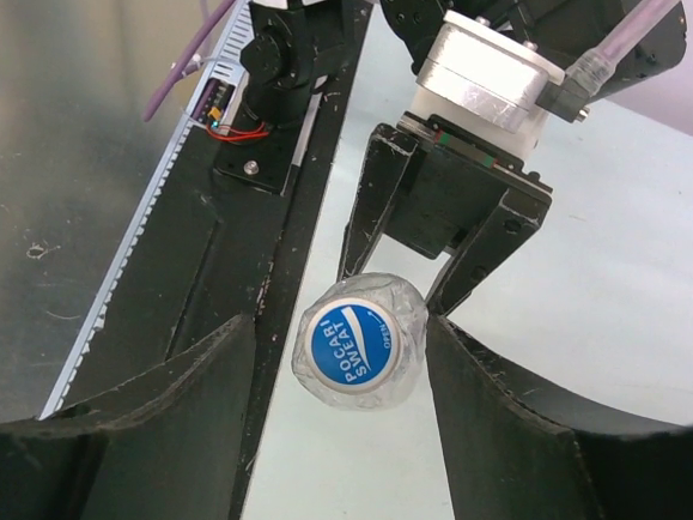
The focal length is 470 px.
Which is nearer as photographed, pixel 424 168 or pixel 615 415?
pixel 615 415

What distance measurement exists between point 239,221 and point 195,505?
37.1 cm

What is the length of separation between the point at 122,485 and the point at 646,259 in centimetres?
67.4

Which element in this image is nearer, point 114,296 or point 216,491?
point 216,491

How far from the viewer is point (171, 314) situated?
387mm

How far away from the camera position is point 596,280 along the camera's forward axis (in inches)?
21.72

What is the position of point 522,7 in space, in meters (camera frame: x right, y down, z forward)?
(0.089, -0.128, 0.240)

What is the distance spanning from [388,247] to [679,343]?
374 millimetres

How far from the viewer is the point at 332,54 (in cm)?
41.5

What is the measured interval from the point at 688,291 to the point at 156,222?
63.4cm

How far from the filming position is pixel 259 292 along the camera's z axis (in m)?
0.420

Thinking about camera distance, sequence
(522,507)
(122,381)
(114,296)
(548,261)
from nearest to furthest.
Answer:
1. (522,507)
2. (122,381)
3. (114,296)
4. (548,261)

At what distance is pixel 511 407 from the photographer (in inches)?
3.01

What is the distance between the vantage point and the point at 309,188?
0.492 metres

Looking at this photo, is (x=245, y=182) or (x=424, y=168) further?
(x=245, y=182)

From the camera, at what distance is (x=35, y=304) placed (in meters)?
0.361

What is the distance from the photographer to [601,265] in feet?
1.852

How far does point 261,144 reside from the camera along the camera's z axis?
0.482m

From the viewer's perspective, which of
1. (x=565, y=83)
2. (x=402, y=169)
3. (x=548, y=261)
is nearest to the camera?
(x=565, y=83)

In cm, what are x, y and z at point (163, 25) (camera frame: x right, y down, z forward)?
(-20.4, -26.1, 52.1)

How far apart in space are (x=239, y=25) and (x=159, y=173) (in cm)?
23.0

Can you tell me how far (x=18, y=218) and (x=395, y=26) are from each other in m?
0.336

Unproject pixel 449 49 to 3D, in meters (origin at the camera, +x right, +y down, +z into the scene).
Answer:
(0.037, -0.076, 0.171)
